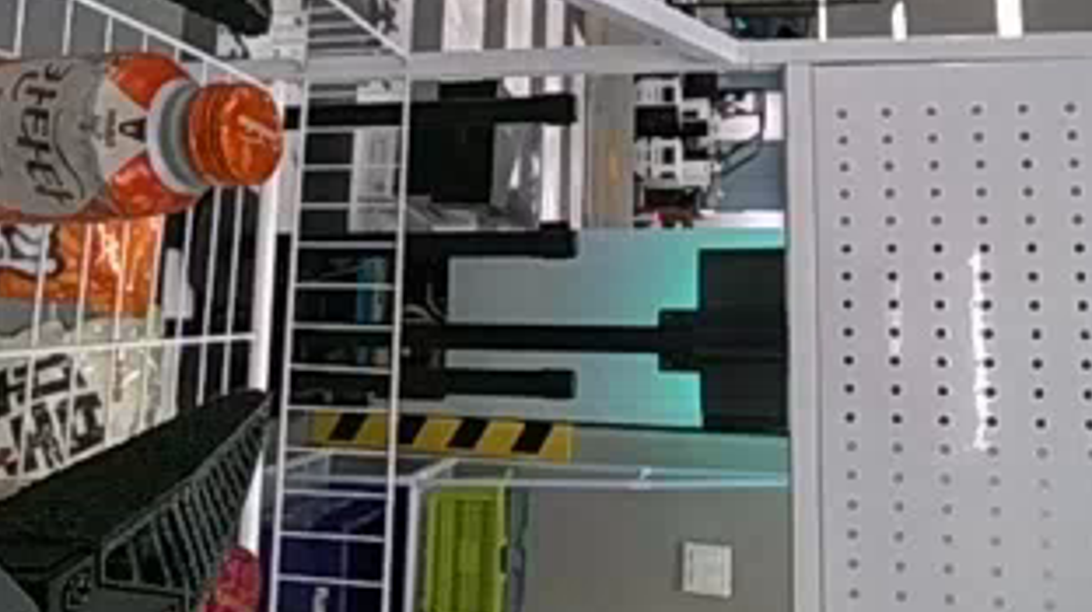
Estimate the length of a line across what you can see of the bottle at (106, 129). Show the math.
True size ≈ 5.7 cm
Edges: (103, 58), (110, 219)
Apparent size = √((110 − 103)² + (219 − 58)²) = 161 px
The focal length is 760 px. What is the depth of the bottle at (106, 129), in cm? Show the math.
Depth = focal length × true size / apparent size = 760 × 5.7 / 161 = 26.9 cm
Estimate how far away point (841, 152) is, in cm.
44.5
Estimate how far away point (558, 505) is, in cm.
205.2
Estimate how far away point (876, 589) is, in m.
0.416
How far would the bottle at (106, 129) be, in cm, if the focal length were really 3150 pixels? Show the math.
Depth = focal length × true size / apparent size = 3150 × 5.7 / 161 = 111.5 cm
